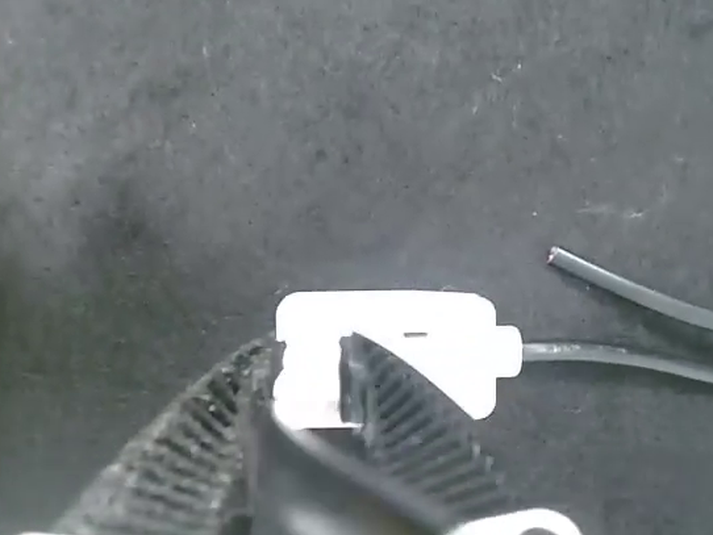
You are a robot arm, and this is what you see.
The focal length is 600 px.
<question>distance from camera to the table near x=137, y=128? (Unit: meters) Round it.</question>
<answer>About 0.15 meters</answer>
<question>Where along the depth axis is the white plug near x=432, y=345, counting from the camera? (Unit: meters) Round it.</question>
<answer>About 0.14 meters</answer>
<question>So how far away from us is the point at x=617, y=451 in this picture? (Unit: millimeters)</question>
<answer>About 155 millimeters</answer>
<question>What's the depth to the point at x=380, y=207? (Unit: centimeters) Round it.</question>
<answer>About 15 centimeters</answer>
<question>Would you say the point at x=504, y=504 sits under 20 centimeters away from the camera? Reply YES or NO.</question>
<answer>YES</answer>
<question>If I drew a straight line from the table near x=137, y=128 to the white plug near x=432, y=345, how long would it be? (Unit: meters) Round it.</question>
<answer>About 0.09 meters</answer>
